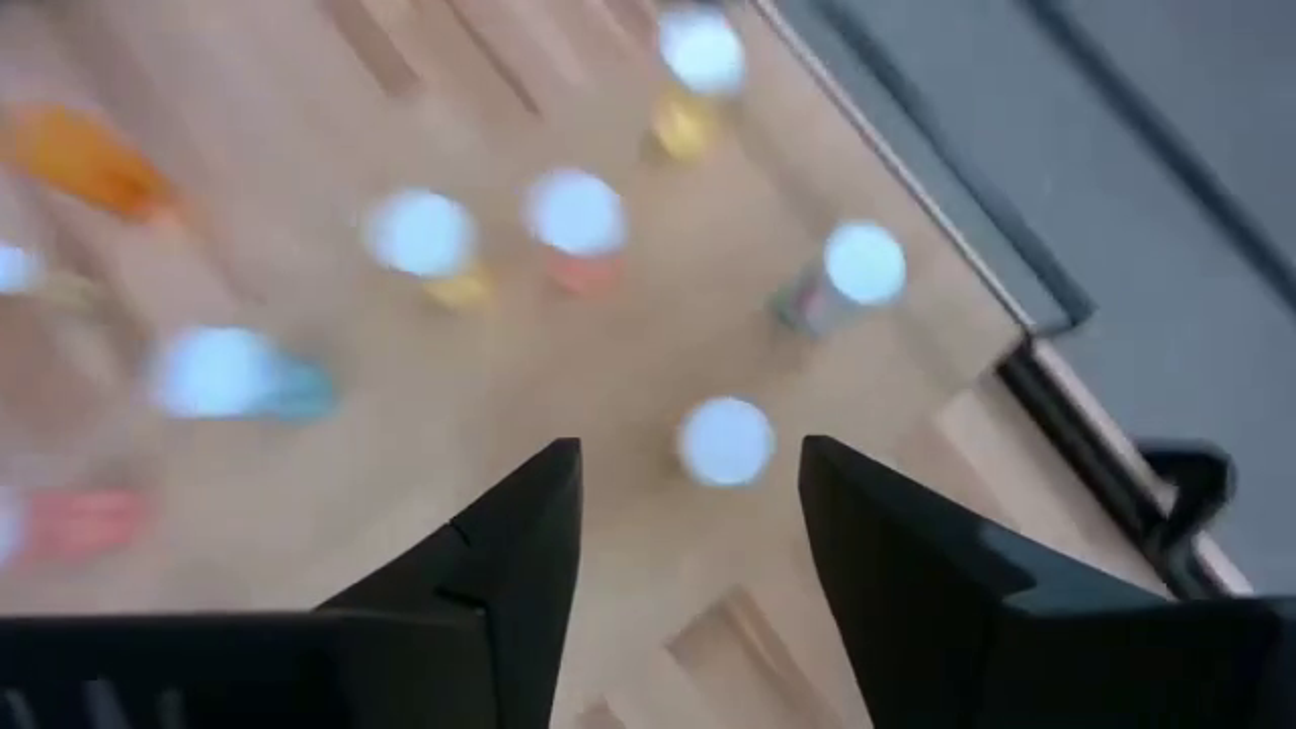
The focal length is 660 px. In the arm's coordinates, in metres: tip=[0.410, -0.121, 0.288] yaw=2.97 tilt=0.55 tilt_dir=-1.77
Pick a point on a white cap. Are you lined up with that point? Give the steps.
White cap: pixel (725, 434)
Where the gripper would land: (664, 480)
Gap right in the image ≈ 0.015 m
Gap up in the image ≈ 0.014 m
Image right, in the arm's axes = (cos(yaw), sin(yaw)) = (cos(2.97), sin(2.97)) = (-0.985, 0.171)
Image up, in the arm's axes = (-sin(yaw), cos(yaw)) = (-0.171, -0.985)
Move = gap right × image right + gap up × image up = 0.015 × (-0.985, 0.171) + 0.014 × (-0.171, -0.985) = (-0.017, -0.011) m
New position = tip + move = (0.410, -0.121) + (-0.017, -0.011) = (0.393, -0.132) m
Distance to move = √((-0.017)² + (-0.011)²) = 0.02025 m
Lined up (within 0.02 m)? 0.02025 ≥ 0.02, so no
